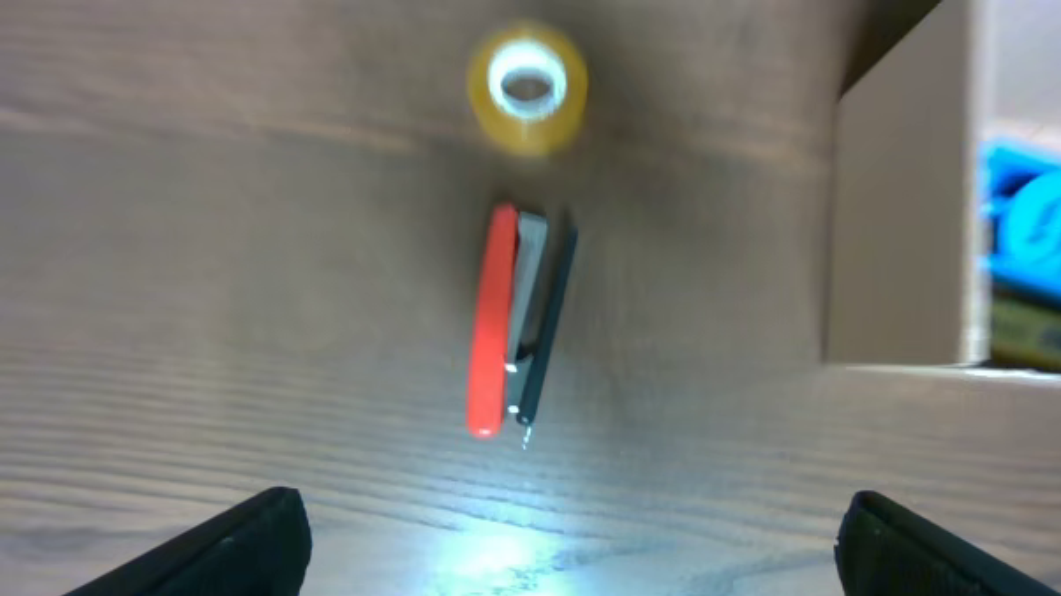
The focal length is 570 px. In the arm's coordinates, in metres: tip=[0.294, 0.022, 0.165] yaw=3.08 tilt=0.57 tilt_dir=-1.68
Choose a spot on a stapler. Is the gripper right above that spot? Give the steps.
Stapler: at (506, 364)
Where the gripper would land: (553, 431)
Error right in the picture ≈ -0.021 m
Error up in the picture ≈ 0.031 m
Picture right, in the arm's axes = (cos(yaw), sin(yaw)) = (cos(3.08), sin(3.08)) = (-0.998, 0.062)
Picture up, in the arm's axes = (-sin(yaw), cos(yaw)) = (-0.062, -0.998)
Move = error right · picture right + error up · picture up = -0.021 · (-0.998, 0.062) + 0.031 · (-0.062, -0.998) = (0.019, -0.032) m
Goal = tip + move = (0.294, 0.022) + (0.019, -0.032) = (0.313, -0.010) m
Length of the move = √(0.019² + (-0.032)²) = 0.037 m
Lined up (within 0.02 m)? 0.037 ≥ 0.02, so no
